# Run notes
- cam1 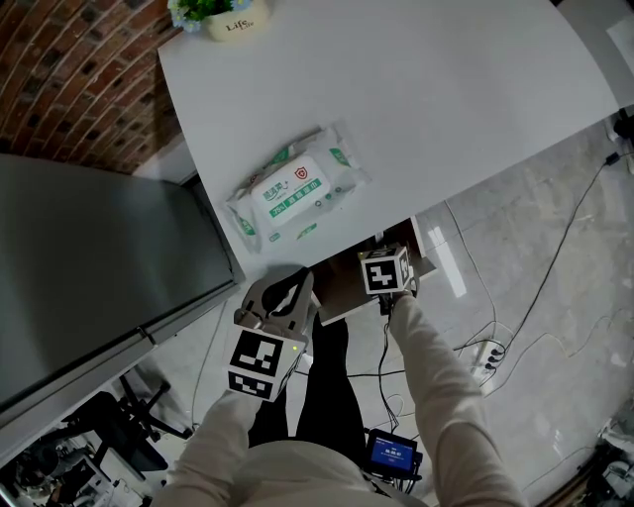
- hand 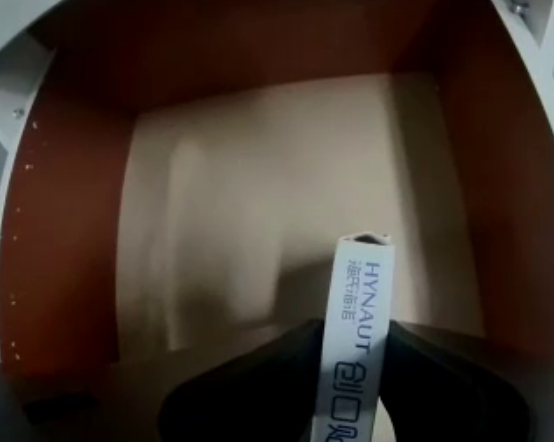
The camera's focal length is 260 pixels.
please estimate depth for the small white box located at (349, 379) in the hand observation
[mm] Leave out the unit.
90

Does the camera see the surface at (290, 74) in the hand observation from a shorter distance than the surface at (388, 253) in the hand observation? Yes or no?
No.

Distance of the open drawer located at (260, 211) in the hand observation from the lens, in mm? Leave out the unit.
172

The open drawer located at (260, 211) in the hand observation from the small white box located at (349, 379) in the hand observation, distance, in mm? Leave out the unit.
110

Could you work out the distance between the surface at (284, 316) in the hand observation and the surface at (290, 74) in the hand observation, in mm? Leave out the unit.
158

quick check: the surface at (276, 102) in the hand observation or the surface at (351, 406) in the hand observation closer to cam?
surface at (351, 406) in the hand observation

